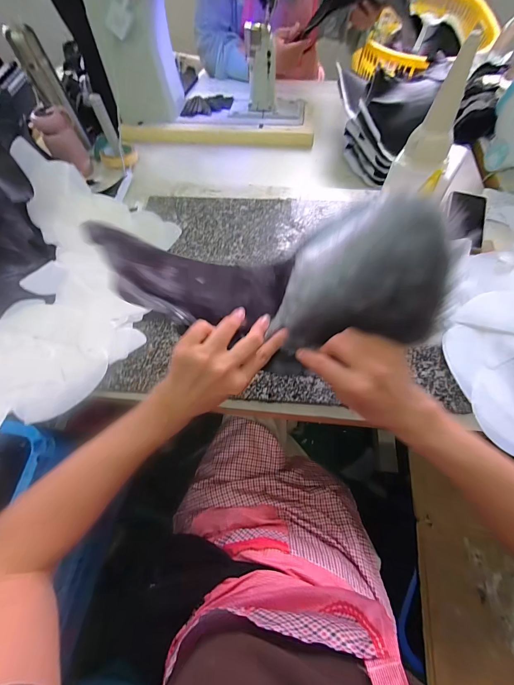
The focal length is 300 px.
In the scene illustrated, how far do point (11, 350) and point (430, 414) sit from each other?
2.030 feet

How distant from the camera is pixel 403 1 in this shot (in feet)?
2.225

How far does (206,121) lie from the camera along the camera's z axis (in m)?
0.832

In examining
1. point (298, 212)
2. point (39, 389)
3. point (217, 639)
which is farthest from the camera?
point (298, 212)

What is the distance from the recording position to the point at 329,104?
0.865m

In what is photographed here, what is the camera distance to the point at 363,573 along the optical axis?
45.4 centimetres

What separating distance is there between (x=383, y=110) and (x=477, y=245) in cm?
35.9

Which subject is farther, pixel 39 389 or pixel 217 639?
pixel 39 389

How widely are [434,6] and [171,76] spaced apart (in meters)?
1.014

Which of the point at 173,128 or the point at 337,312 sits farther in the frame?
the point at 173,128

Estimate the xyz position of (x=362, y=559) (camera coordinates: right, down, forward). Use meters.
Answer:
(0.167, 0.343, 0.467)

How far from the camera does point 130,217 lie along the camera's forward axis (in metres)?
0.587

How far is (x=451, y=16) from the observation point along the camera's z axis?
992mm

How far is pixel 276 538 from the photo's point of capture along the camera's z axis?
18.07 inches

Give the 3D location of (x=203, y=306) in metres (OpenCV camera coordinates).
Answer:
(-0.060, -0.040, 0.329)

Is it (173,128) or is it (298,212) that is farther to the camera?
(173,128)

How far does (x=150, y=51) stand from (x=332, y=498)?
1.081 meters

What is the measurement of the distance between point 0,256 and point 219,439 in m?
0.535

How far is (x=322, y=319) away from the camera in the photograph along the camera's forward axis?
1.012 feet

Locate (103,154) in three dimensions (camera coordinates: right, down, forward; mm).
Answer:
(-396, -485, 763)

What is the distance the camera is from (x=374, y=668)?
8.63 inches

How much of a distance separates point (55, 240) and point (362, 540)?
797 millimetres

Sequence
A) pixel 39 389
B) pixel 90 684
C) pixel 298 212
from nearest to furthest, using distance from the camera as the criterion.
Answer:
pixel 39 389, pixel 298 212, pixel 90 684
